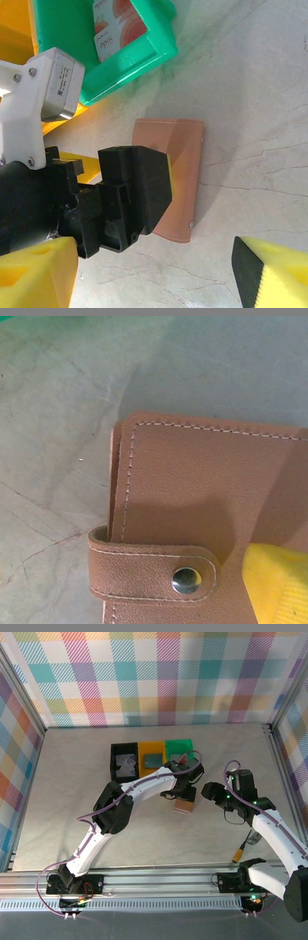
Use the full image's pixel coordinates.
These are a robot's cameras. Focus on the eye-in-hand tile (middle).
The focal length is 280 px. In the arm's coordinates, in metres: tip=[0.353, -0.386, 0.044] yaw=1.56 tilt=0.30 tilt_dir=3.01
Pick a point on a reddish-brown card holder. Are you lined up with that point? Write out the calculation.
Reddish-brown card holder: pixel (221, 495)
Spot straight below the gripper: (119, 559)
Gap right in the picture ≈ 0.033 m
Gap up in the picture ≈ 0.021 m
Picture right, in the arm's axes = (cos(yaw), sin(yaw)) = (cos(1.56), sin(1.56)) = (0.011, 1.000)
Picture up, in the arm's axes = (-sin(yaw), cos(yaw)) = (-1.000, 0.011)
Move = gap right × picture right + gap up × picture up = 0.033 × (0.011, 1.000) + 0.021 × (-1.000, 0.011) = (-0.021, 0.033) m
Goal = tip + move = (0.353, -0.386) + (-0.021, 0.033) = (0.332, -0.353) m
Distance to move = √((-0.021)² + 0.033²) = 0.039 m
Lined up (within 0.02 m)? 0.039 ≥ 0.02, so no
